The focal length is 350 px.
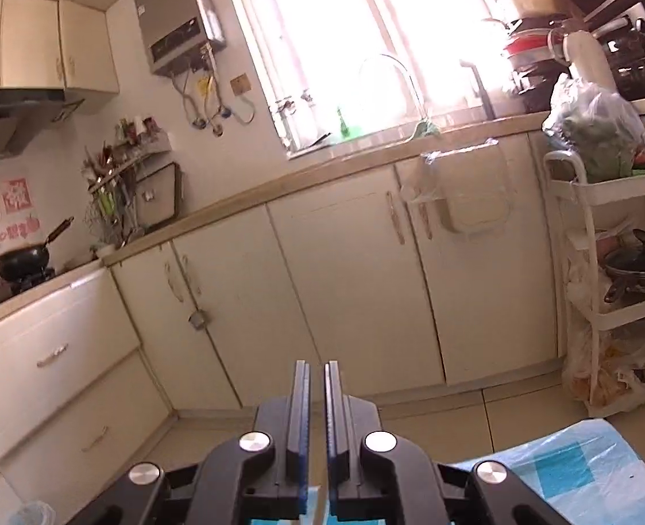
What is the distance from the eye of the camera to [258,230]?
1.006 meters

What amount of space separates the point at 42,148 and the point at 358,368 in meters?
1.943

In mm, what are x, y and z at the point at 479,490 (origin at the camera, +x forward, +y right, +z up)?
(57, 33, -47)

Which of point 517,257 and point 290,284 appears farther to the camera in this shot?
point 290,284

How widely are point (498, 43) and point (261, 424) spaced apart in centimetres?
159.8

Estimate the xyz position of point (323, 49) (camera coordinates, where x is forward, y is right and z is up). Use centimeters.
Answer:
(136.9, 0.6, 95.2)

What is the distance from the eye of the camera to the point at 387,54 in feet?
3.891

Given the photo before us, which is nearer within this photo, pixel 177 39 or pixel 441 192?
pixel 441 192

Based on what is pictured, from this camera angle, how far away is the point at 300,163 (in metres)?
1.485

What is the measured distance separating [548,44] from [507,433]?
114.4 cm

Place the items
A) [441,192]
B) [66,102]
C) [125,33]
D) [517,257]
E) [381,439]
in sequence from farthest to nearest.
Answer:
[125,33] > [66,102] > [517,257] > [441,192] > [381,439]

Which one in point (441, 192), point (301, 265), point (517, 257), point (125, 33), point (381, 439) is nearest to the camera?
point (381, 439)

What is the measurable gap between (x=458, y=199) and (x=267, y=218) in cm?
52.2

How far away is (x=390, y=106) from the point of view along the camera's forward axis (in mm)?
1361

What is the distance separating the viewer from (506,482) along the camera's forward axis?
2.28 inches

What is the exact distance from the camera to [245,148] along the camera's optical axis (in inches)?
59.13

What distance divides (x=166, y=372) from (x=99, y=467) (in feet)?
1.589

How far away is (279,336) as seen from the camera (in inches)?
42.89

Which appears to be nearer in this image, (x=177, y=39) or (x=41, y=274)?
(x=41, y=274)

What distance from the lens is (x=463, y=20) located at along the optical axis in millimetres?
1186

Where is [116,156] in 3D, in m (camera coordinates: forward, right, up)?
(1.536, -1.048, 0.564)

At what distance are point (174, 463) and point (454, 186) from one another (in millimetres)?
1274

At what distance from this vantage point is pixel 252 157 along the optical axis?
1505mm
